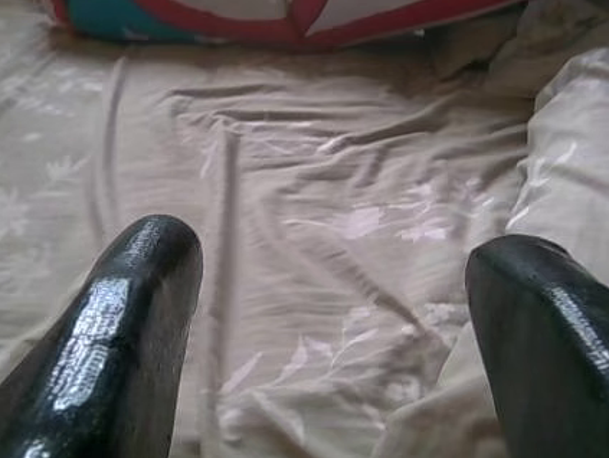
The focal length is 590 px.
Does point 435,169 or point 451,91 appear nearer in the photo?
point 435,169

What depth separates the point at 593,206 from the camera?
45.7cm

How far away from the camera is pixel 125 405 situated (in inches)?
2.39

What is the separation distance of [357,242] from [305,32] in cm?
45.2

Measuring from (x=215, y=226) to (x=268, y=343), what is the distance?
6.84 inches

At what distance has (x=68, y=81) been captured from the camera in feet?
2.908

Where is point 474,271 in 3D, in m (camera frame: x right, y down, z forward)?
(0.031, 0.008, 0.106)

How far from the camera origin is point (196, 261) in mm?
102

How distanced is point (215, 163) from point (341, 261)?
22.9cm

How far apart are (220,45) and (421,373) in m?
0.701

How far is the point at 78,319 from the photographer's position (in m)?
0.067

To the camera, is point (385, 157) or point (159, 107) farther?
point (159, 107)

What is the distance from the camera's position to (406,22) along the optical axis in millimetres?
837

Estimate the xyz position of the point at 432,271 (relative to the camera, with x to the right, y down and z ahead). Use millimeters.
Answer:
(117, 39, 537)

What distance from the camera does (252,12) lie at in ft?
2.935

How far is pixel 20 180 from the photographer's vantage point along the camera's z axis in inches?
26.68

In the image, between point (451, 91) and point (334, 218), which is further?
point (451, 91)

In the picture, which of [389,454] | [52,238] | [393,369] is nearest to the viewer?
[389,454]

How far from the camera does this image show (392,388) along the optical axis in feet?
1.416

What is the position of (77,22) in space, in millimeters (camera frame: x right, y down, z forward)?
(-392, -356, 986)

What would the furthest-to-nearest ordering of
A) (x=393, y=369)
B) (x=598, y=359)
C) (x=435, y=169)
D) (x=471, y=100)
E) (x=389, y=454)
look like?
(x=471, y=100)
(x=435, y=169)
(x=393, y=369)
(x=389, y=454)
(x=598, y=359)

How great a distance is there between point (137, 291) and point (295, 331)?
0.417 meters

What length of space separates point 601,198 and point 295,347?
27.0cm
